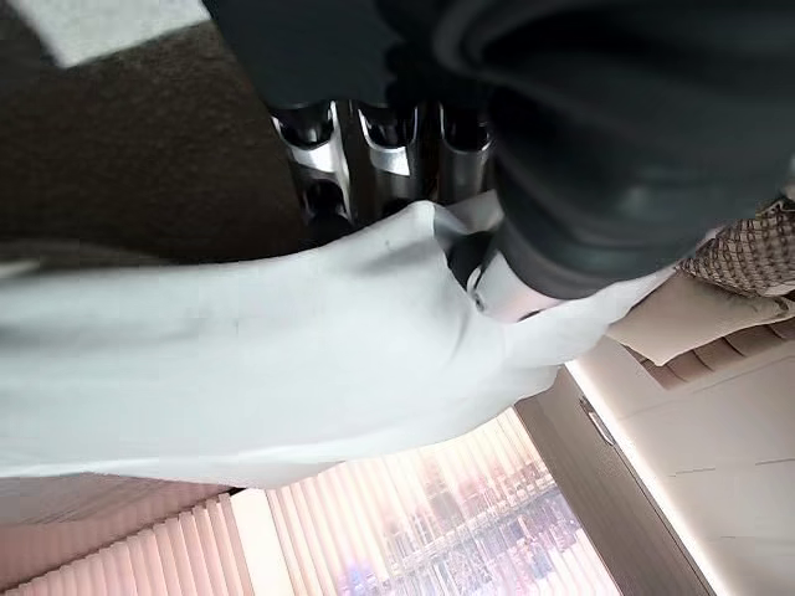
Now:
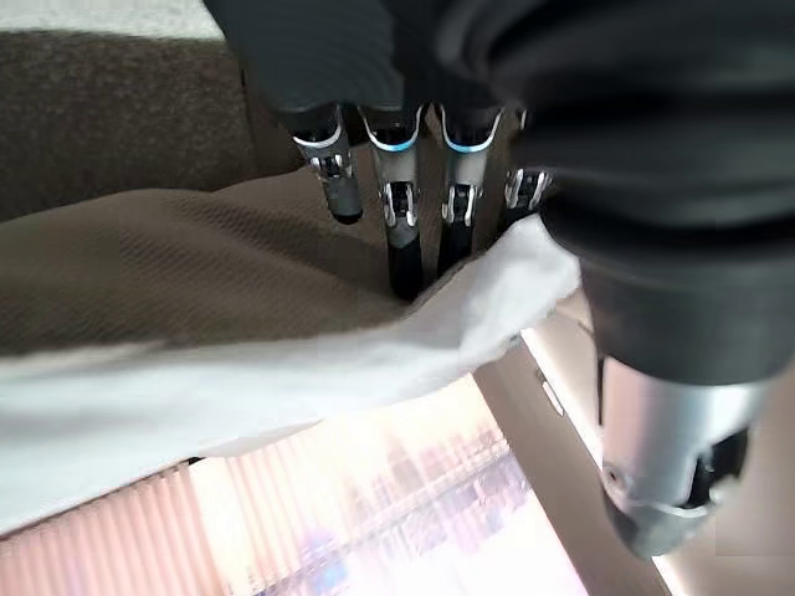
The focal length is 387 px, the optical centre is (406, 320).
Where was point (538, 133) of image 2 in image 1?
moved
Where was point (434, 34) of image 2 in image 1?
on the gripper
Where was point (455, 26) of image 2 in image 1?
on the gripper
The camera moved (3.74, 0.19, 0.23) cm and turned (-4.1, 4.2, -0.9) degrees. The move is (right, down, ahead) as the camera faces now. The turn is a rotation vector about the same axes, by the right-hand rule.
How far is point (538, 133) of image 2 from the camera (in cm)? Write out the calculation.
Match in image 1: it moved, so can't triangulate
Estimated depth: about 12.6 cm
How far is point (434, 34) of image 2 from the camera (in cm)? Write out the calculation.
Match in image 1: it moves with the camera, so can't triangulate
Estimated depth: about 11.9 cm
